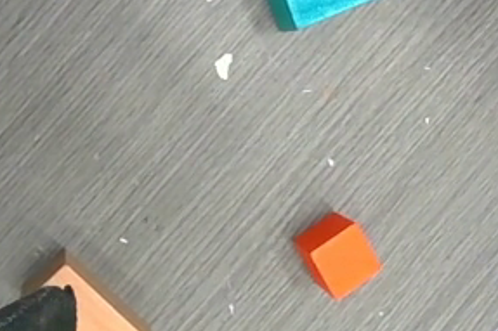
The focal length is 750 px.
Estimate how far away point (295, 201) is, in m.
0.331
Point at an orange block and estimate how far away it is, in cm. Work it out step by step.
Position in the image: (335, 246)
Edge pixels: (317, 221), (360, 286)
Size in the image = sqrt((360 - 317)^2 + (286 - 221)^2) = 78 px
Actual size ≈ 3.4 cm
Distance from the camera = focal length * actual size / size in the image = 750 * 3.4 / 78 = 32.7 cm
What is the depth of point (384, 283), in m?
0.354
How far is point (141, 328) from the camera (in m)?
0.303
